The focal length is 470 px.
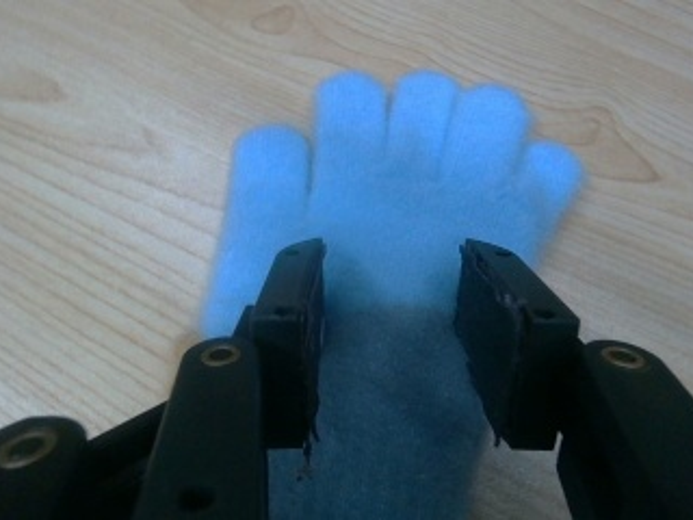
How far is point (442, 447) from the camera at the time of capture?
0.086 metres

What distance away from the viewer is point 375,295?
0.315 ft

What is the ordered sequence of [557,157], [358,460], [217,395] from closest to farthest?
[217,395] → [358,460] → [557,157]

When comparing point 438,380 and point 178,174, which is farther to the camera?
point 178,174

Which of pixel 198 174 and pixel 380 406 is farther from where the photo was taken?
pixel 198 174

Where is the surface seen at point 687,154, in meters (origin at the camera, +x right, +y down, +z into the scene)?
(0.100, -0.031, 0.137)

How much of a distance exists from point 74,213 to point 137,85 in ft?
0.146

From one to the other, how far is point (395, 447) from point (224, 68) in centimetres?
11.9

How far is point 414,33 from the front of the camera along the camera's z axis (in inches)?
5.98

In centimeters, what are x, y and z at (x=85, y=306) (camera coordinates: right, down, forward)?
(-6.3, 1.1, 11.3)

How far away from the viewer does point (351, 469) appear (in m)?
0.082

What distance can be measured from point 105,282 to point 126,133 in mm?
45

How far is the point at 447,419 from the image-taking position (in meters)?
0.087

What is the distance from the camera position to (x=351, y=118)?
129mm

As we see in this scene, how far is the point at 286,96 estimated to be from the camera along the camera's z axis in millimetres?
140

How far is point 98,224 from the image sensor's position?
12.2 cm

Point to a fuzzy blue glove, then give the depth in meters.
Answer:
(408, 196), 0.104 meters
